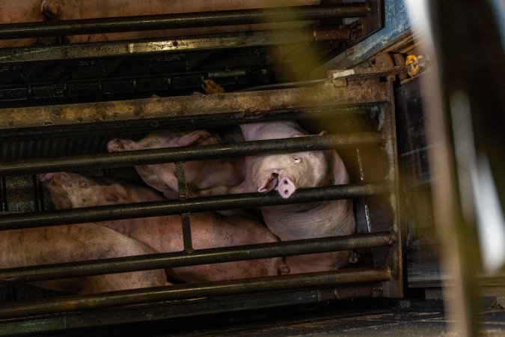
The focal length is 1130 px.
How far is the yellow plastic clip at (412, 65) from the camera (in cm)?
449.6
